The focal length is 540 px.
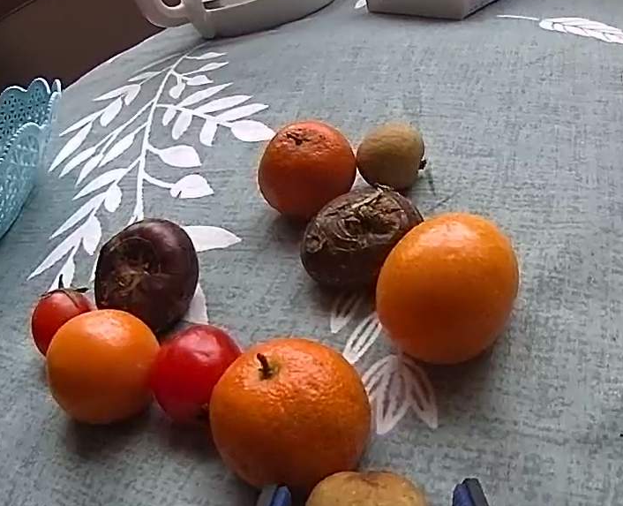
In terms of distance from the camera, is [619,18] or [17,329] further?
[619,18]

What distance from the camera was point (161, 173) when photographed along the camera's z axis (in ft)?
0.95

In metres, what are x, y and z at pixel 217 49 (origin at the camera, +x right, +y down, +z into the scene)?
(-0.082, -0.175, 0.439)

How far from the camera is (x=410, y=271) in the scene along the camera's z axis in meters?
0.14

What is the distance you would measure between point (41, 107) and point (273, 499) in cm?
34.4

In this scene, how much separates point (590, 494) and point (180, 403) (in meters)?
0.11

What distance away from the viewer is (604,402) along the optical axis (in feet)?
0.41

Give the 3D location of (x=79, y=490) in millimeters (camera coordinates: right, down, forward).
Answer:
(-74, 70, 147)

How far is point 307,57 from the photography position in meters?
0.35

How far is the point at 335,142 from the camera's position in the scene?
208 millimetres

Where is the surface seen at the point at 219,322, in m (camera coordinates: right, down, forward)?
(-0.033, 0.024, 0.189)

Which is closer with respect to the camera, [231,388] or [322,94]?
[231,388]

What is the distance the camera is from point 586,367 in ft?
0.44

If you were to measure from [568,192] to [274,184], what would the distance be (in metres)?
0.11

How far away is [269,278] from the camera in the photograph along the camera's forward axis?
7.81 inches

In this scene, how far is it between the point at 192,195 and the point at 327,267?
0.11 metres

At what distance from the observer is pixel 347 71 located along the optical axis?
0.32 metres

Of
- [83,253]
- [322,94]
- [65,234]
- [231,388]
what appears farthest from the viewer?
[322,94]

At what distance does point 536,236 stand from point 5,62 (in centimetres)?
114.4

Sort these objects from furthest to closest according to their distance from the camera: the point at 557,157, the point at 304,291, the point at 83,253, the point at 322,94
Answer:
the point at 322,94 → the point at 83,253 → the point at 557,157 → the point at 304,291

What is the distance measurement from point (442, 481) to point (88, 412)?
0.11 meters

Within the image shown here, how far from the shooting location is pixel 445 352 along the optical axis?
13.7cm

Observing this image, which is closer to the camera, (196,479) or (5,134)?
(196,479)
